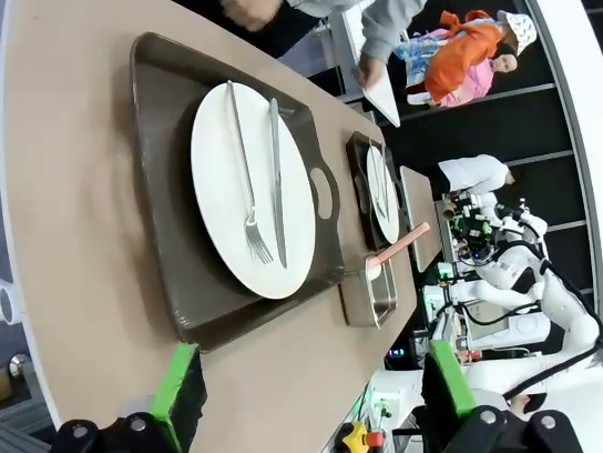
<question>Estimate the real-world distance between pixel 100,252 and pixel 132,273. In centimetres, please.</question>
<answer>3.5</answer>
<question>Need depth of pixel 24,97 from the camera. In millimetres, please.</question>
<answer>228</answer>
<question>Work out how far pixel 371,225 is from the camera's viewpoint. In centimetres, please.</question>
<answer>90.1</answer>
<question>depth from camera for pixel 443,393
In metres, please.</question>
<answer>0.111</answer>
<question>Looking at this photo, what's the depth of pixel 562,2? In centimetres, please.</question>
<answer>319.6</answer>
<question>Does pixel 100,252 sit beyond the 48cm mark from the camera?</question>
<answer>Nope</answer>
